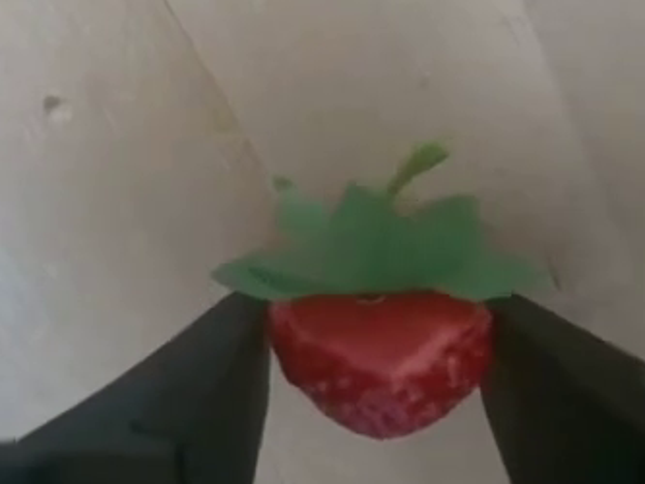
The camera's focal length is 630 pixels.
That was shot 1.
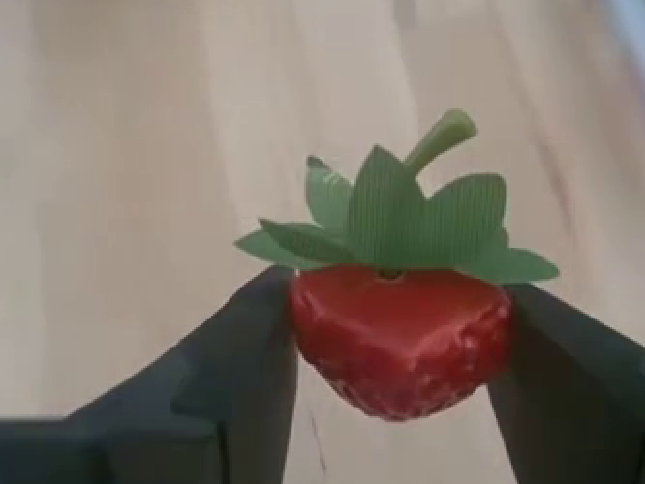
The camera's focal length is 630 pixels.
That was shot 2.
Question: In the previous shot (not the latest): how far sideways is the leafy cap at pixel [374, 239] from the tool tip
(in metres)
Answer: Left by 0.002m

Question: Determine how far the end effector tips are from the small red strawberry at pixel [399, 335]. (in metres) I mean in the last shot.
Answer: 0.022m

